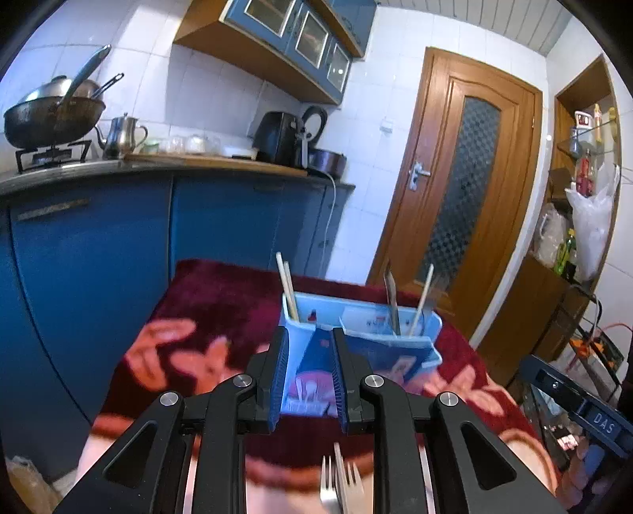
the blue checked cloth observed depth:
No blue checked cloth in this image
camera depth of the point at (x=306, y=100):
54.1in
